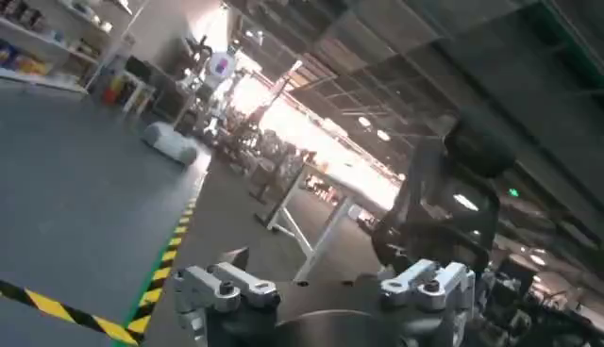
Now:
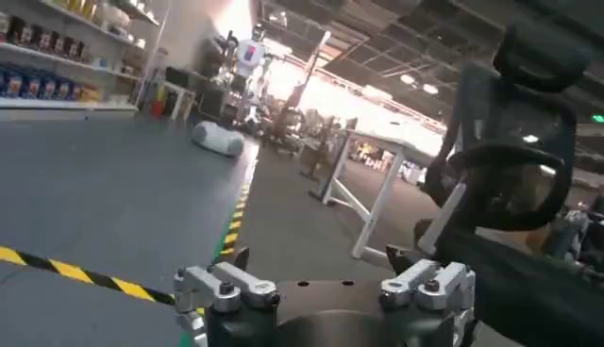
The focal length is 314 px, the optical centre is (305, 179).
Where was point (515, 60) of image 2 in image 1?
[462, 143]
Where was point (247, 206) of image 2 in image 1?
[191, 222]
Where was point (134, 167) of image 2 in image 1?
[73, 159]
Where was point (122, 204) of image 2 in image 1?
[53, 200]
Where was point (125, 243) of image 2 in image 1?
[50, 248]
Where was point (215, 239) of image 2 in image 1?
[152, 255]
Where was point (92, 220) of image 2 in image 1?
[14, 215]
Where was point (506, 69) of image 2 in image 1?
[453, 149]
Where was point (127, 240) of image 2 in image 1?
[54, 245]
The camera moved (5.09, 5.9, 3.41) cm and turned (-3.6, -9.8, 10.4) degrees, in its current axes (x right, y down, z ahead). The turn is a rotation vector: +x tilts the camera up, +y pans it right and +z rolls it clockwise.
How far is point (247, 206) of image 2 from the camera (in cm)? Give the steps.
Match in image 1: (191, 222)
Lens distortion: small
Corrected for the turn = (191, 222) rotated by (3.6, 9.8, -10.4) degrees = (256, 215)
Shift in x = 256 - 247 = 9 px, too small to triangulate
Estimated depth ≈ 217.7 cm
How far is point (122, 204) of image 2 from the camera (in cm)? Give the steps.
Match in image 1: (53, 200)
Lens distortion: small
Corrected for the turn = (53, 200) rotated by (3.6, 9.8, -10.4) degrees = (137, 215)
Shift in x = 137 - 122 = 15 px
Pixels from centre = 137 - 305 = -168 px
Depth = (focal length * move right - pixels from centre * move ahead) / shift = (314 * 5.09 - (-168) * 3.41) / 15 = (1598.26 - (-572.88)) / 15 = 2171.14 / 15 = 144.7 cm
